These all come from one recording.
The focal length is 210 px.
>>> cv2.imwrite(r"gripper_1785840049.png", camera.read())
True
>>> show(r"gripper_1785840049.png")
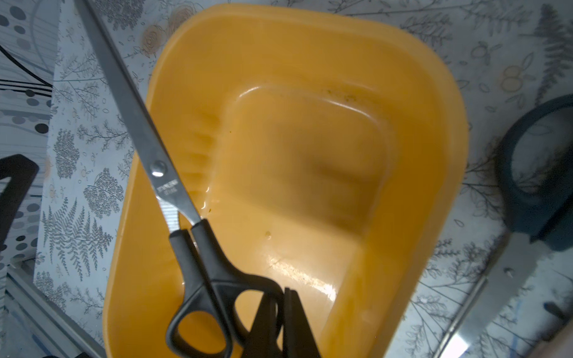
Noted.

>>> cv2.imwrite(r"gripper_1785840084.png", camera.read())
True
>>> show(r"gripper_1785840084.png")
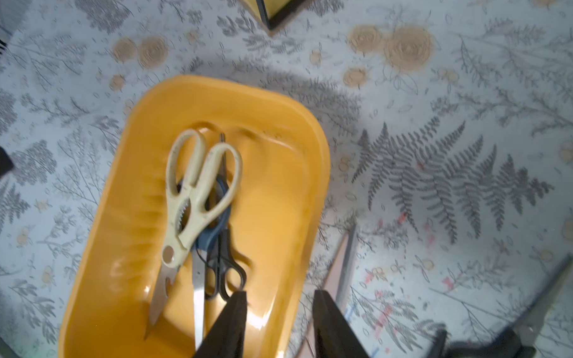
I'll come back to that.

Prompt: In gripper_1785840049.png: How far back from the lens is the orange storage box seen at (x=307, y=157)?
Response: 15.8 centimetres.

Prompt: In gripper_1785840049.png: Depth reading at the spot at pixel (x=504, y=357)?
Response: 12.6 centimetres.

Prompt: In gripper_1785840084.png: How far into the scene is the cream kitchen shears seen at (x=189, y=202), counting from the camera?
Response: 19.7 centimetres.

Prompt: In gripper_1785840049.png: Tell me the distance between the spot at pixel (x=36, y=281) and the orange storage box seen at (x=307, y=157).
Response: 45.1 centimetres.

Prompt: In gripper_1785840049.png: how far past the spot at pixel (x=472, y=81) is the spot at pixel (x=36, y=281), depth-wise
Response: 17.6 centimetres.

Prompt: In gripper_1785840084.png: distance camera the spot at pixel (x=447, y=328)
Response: 17.8 centimetres.

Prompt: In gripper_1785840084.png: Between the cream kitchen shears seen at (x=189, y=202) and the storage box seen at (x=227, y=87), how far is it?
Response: 10.5 centimetres.

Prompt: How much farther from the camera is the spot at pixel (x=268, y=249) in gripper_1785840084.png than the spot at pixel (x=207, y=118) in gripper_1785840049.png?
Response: 3.4 centimetres.

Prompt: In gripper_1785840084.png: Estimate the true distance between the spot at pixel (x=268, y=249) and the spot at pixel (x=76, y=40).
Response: 34.7 centimetres.

